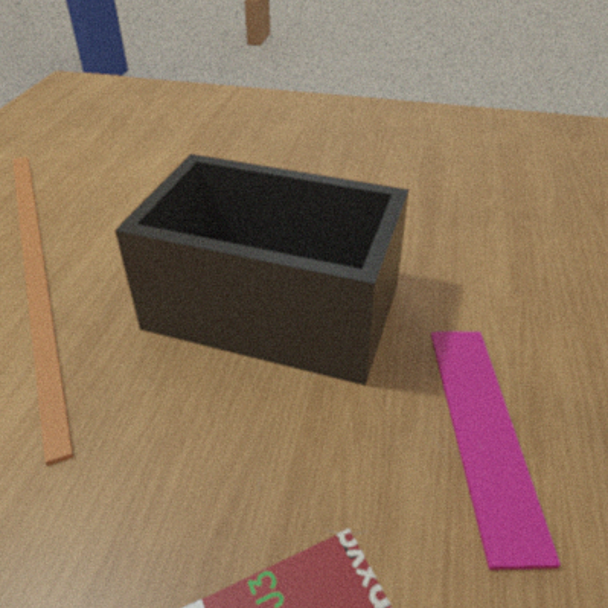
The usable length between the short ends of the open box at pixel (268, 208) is 4.5 inches.
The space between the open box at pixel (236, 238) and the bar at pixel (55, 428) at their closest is 1.7 inches.
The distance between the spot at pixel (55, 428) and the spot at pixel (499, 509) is 7.9 inches.
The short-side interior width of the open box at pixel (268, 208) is 2.6 inches.
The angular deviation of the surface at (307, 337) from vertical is 0°.
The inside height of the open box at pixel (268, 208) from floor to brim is 2.4 inches.
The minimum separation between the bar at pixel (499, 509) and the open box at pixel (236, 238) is 1.0 inches.
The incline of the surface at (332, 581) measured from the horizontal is 0°.
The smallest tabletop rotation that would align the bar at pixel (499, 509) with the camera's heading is 0°.
